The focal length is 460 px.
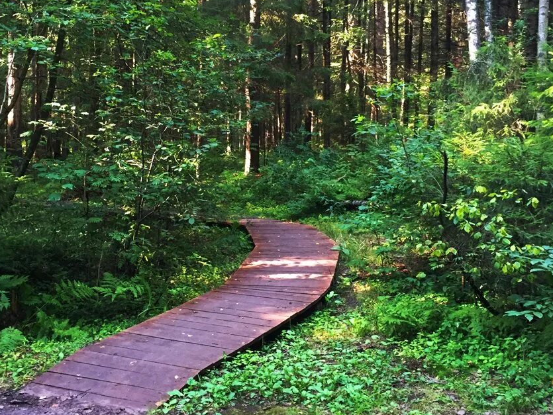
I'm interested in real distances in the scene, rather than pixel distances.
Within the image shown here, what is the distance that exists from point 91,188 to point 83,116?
4.20ft

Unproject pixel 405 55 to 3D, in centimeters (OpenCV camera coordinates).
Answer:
(604, -714, 2128)

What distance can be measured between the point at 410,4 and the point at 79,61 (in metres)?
17.9

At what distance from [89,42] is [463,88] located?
8.44 meters

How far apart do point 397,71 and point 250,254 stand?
55.6 feet

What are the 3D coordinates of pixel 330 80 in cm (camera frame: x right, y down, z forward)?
(292, -689, 2440)

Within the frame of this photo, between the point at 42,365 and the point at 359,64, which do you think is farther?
the point at 359,64

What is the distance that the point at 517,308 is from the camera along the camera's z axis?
5050 millimetres

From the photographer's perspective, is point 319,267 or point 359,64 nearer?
point 319,267

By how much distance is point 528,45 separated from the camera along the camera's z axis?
19.0m

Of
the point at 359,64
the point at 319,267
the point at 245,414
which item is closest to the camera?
the point at 245,414

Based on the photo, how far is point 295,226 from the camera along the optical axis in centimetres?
1157

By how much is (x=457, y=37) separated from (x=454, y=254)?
20.3m

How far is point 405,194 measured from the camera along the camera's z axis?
6.27m

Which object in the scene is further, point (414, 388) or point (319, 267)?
point (319, 267)

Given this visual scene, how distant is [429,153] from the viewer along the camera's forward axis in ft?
19.9

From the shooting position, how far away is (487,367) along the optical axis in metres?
4.52

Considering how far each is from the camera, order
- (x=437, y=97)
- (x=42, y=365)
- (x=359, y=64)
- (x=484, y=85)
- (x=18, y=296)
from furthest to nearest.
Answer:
(x=359, y=64)
(x=437, y=97)
(x=484, y=85)
(x=18, y=296)
(x=42, y=365)

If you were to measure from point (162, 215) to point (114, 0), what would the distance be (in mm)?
3659

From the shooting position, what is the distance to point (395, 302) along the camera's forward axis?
621 centimetres

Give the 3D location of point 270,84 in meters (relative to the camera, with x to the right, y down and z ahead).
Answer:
(-0.26, -5.24, 19.05)

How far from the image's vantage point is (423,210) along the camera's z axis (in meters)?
4.99

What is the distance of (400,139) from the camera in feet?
21.3
